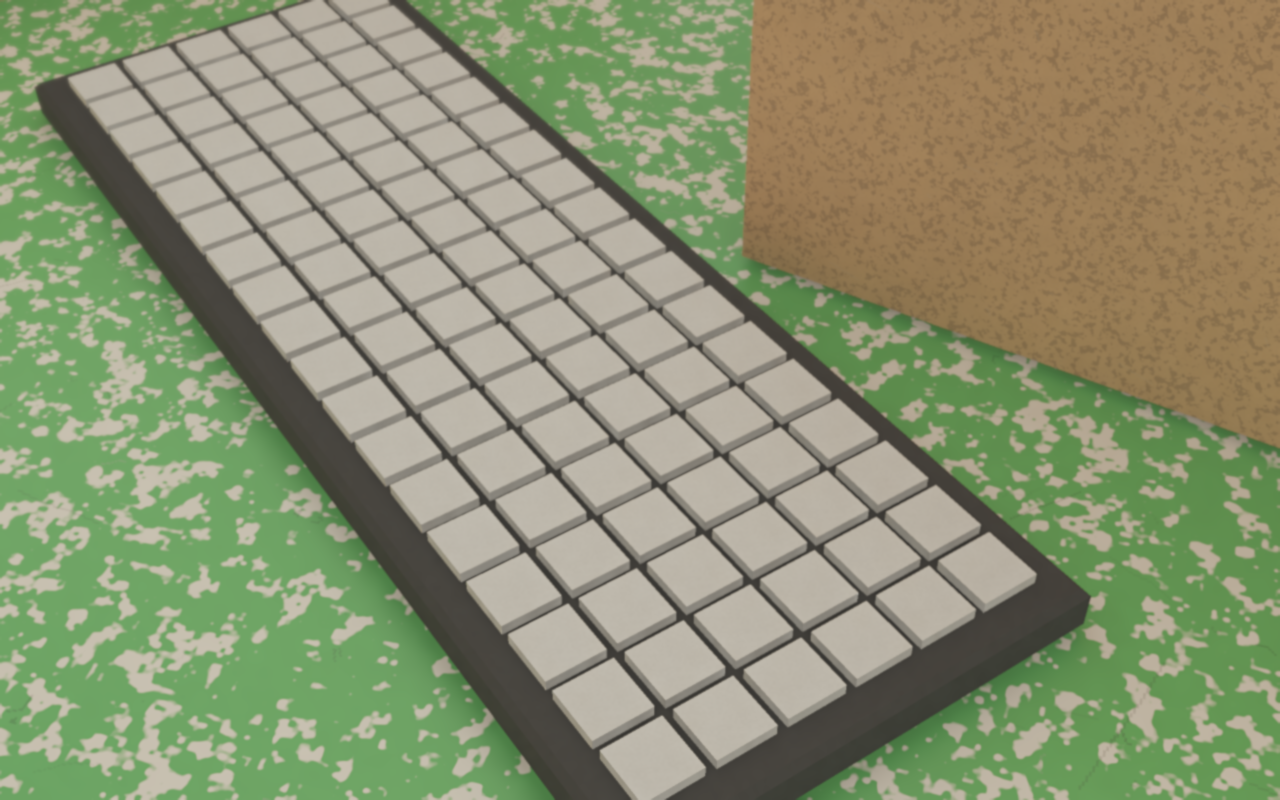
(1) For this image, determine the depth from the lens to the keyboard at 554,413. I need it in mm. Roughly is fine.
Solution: About 427mm.
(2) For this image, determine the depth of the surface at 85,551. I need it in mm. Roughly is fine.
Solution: About 415mm.
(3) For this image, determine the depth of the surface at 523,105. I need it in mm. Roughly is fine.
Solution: About 539mm.
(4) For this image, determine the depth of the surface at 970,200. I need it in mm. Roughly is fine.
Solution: About 441mm.
